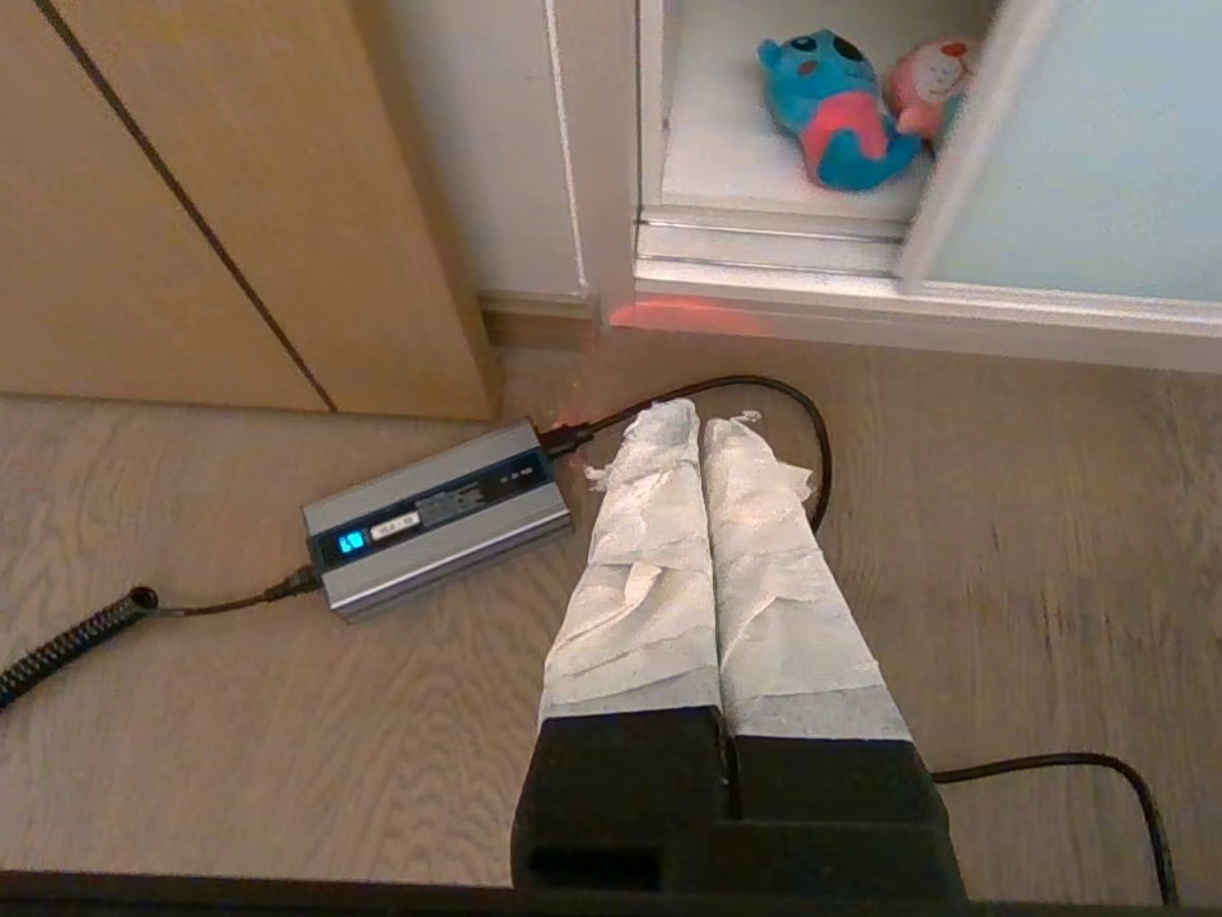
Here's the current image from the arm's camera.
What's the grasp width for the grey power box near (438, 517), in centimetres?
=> 10.6 centimetres
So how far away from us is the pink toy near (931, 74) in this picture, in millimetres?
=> 790 millimetres
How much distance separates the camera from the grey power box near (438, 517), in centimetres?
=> 72.7 centimetres
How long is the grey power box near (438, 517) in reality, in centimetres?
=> 21.7 centimetres
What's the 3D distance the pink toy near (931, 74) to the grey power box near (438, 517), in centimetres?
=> 62.4 centimetres
